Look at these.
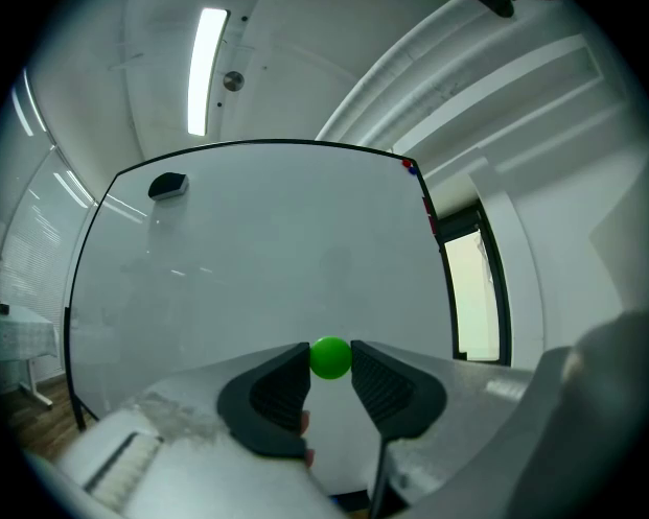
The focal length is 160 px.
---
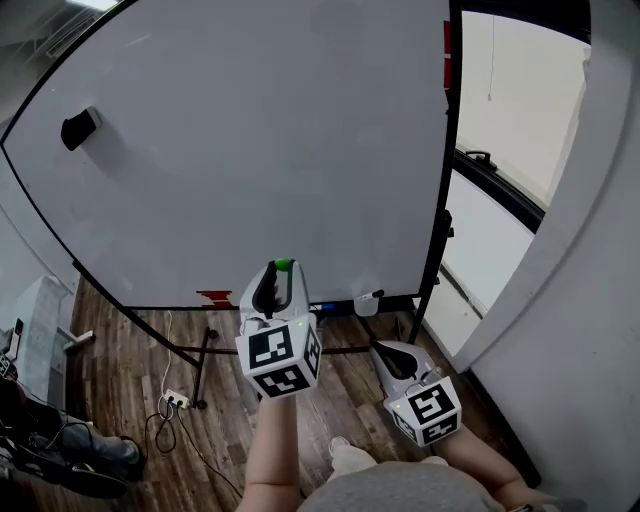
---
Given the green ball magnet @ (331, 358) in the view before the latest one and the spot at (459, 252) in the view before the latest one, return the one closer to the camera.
The green ball magnet @ (331, 358) in the view before the latest one
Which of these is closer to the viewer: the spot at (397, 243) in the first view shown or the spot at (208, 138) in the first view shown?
The spot at (397, 243) in the first view shown
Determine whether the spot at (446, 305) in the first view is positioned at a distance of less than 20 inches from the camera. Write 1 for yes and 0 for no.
1
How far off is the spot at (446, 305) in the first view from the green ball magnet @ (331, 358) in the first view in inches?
12.8 inches
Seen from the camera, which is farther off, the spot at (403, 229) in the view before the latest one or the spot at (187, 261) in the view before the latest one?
The spot at (403, 229) in the view before the latest one
